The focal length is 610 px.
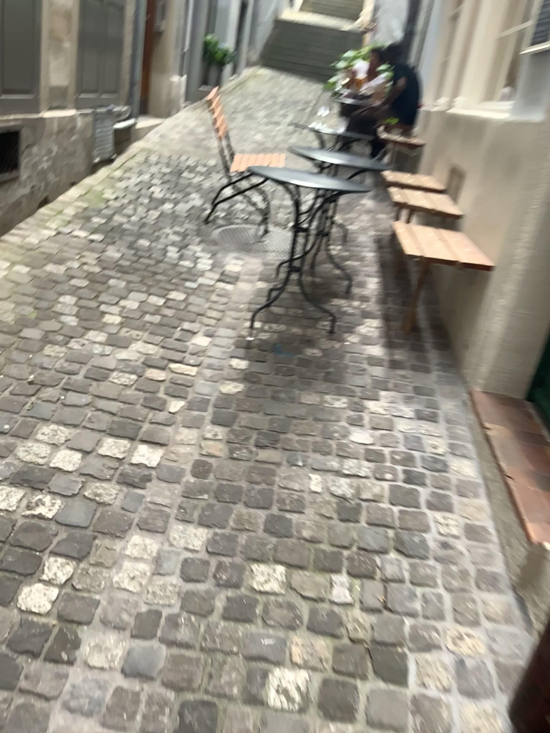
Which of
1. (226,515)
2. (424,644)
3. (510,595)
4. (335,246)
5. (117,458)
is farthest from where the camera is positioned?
(335,246)

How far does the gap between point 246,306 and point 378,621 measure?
1960mm

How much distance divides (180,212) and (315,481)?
2.85 metres

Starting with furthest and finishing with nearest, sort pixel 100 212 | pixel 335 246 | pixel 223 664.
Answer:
1. pixel 335 246
2. pixel 100 212
3. pixel 223 664

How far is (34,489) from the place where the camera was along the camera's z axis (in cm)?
189

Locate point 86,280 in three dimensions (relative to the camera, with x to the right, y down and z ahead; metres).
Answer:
(-0.98, -0.40, 3.19)

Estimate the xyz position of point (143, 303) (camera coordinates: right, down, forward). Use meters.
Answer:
(-0.66, -0.28, 3.10)

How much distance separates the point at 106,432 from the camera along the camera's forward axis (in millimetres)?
2188

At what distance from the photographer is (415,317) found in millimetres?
3250

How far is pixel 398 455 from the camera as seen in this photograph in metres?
2.28

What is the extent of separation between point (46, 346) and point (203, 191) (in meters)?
2.72

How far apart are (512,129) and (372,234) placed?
1.93 meters

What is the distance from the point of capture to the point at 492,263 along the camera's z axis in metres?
2.78

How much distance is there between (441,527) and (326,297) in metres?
1.79

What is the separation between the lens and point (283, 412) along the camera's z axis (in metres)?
2.46

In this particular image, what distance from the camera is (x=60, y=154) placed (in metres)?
4.00

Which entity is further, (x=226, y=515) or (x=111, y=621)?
(x=226, y=515)

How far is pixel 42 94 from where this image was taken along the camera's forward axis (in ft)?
11.9

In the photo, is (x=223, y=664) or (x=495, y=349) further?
(x=495, y=349)

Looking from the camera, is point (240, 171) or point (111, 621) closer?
point (111, 621)

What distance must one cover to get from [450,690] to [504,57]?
160 inches

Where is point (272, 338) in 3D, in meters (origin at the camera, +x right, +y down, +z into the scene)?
(-0.01, -0.10, 3.01)

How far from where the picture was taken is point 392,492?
2.10m
